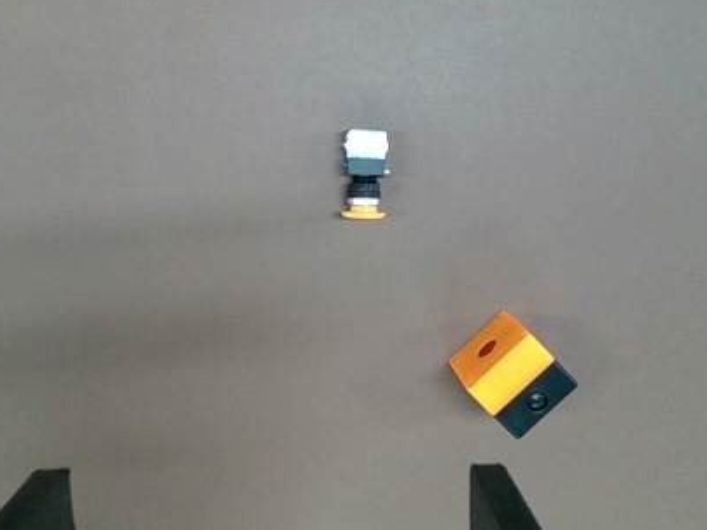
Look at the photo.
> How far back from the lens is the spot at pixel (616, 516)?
The distance between the lens and the spot at pixel (616, 516) is 701 mm.
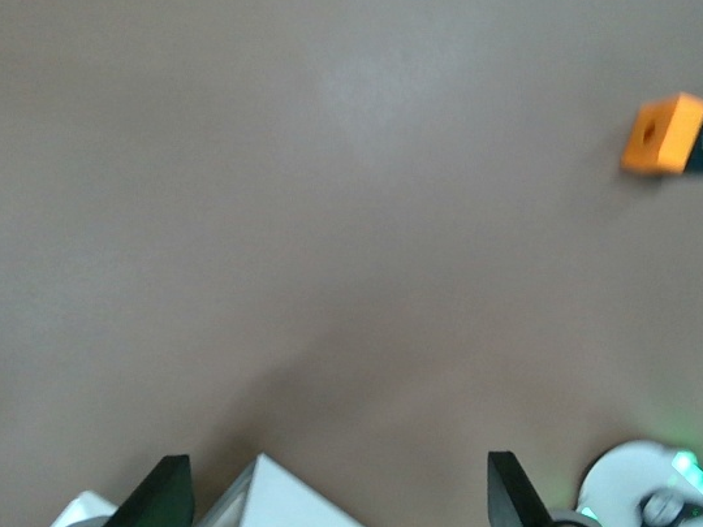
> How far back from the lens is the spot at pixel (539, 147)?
The distance between the lens and the spot at pixel (539, 147) is 606 mm.
